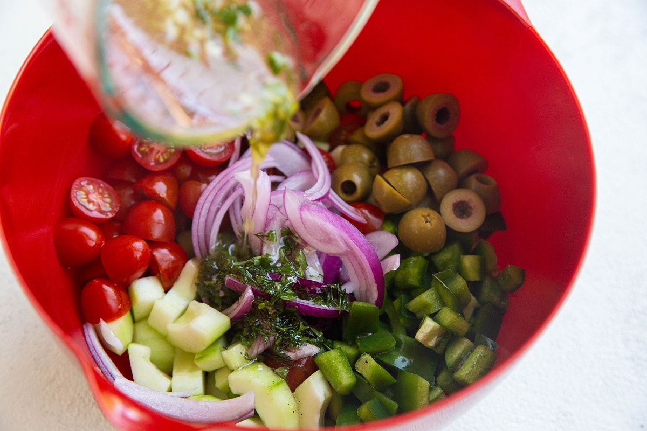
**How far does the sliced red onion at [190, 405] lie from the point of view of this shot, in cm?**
29.6 centimeters

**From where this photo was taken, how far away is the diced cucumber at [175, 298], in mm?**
335 millimeters

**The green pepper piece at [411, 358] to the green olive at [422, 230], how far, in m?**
0.059 meters

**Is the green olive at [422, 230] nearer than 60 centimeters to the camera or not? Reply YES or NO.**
YES

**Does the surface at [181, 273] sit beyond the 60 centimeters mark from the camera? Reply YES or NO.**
NO

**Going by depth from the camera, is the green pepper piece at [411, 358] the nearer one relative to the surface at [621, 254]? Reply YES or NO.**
YES

